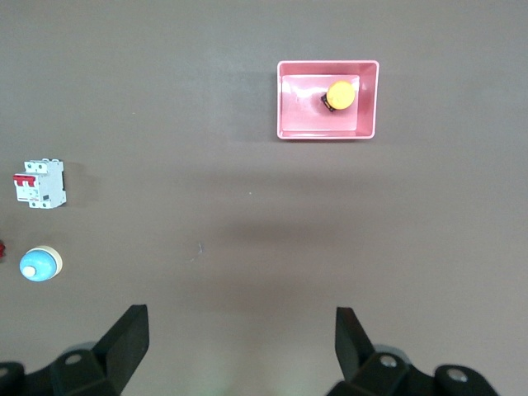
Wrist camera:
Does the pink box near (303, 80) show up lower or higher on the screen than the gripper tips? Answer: The pink box near (303, 80) is higher in the 2D image.
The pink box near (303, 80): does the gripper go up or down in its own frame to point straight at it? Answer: You'd move up.
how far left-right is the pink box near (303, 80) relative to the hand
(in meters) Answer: For the pink box near (303, 80): 0.075 meters right.
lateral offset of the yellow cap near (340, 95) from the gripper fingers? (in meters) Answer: About 0.117 meters right.
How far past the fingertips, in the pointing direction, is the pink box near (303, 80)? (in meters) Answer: The pink box near (303, 80) is 0.383 meters ahead.
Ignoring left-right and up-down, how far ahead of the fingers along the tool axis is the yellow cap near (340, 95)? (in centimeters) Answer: 30.1 centimeters or so.
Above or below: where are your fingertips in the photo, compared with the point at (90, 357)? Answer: The fingertips appear above the point at (90, 357) in the photo.
